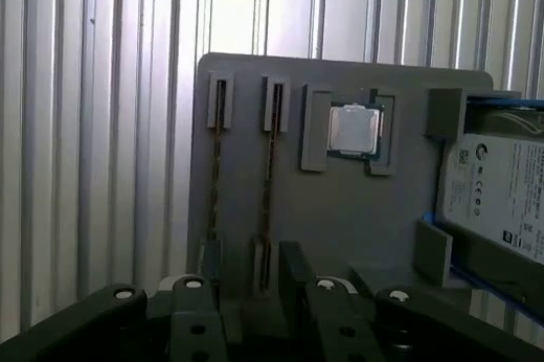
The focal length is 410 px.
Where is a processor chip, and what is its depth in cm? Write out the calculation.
Location: (354, 129)
Opposite edges: (352, 155), (356, 104)
Span in pixels = sqrt((356 - 352)^2 + (155 - 104)^2) = 51 px
True span ≈ 3.4 cm
Depth = focal length * true span / span in pixels = 410 * 3.4 / 51 = 27.3 cm
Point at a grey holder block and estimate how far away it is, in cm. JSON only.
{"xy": [382, 167], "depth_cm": 27.6}
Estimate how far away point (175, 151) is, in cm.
28.7
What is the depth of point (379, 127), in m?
0.273
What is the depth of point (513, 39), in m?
0.290
